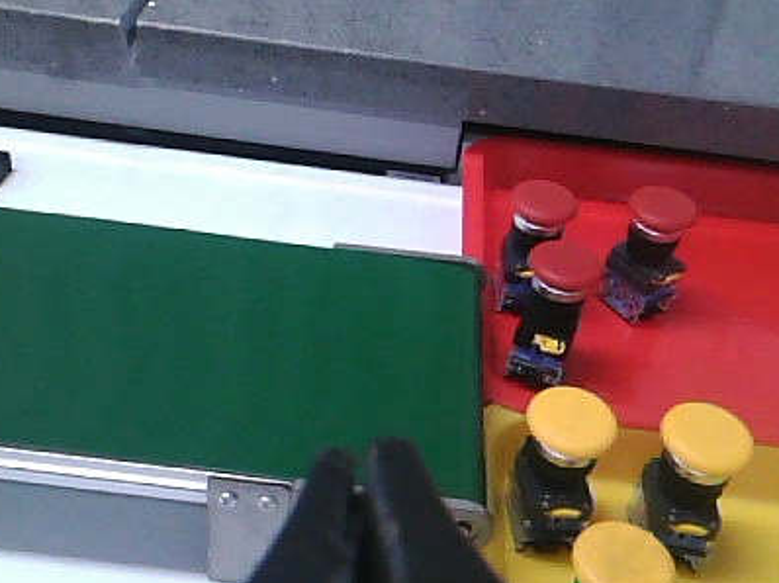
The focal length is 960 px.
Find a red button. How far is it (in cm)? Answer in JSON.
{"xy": [543, 202], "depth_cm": 53.0}
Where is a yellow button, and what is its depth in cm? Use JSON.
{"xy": [572, 421], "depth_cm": 40.8}
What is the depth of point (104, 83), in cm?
65.2
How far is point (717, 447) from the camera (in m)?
0.40
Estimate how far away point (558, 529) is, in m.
0.43
